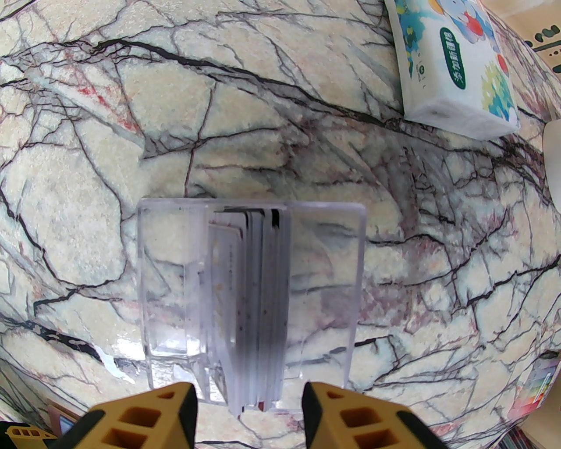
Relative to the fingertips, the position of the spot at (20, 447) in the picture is lower.
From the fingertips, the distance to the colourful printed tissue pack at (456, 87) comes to 0.176 m.
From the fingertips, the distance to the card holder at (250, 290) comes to 0.033 m.
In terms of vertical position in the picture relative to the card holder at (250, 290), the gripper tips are further down.
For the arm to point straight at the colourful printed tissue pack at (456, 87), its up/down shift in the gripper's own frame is 0.100 m up.
